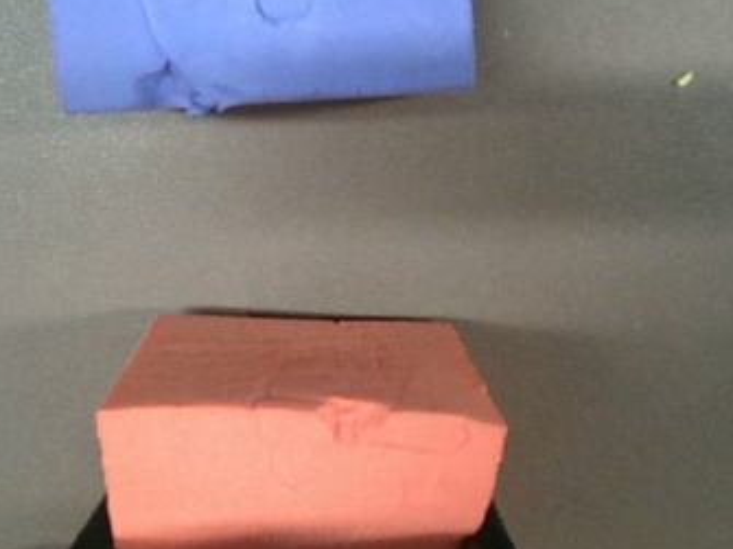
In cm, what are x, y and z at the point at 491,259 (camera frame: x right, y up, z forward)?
(2.7, 0.4, 18.7)

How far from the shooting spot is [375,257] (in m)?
0.188

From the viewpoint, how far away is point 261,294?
0.190m

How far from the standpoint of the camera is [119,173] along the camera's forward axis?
0.185 metres

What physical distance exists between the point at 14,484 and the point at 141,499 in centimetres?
8.6

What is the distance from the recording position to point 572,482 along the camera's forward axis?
0.650 ft

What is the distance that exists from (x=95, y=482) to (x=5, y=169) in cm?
7.5

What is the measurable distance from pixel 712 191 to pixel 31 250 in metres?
0.151

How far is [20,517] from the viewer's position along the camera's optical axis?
20.3 centimetres

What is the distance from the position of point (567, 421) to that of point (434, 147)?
0.227 feet

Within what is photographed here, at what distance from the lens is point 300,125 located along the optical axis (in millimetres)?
182

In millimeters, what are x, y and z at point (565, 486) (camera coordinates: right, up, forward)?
(46, -48, 198)

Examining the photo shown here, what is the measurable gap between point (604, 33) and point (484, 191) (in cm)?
4.2

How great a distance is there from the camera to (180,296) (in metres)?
0.190

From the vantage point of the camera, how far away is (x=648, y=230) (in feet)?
0.609

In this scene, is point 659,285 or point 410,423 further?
point 659,285

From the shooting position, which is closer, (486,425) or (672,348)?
(486,425)

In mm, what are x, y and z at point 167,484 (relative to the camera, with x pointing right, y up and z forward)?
(-30, -32, 130)

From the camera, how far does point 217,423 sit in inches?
5.02

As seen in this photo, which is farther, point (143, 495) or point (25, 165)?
point (25, 165)

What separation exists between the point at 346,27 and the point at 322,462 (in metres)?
0.065
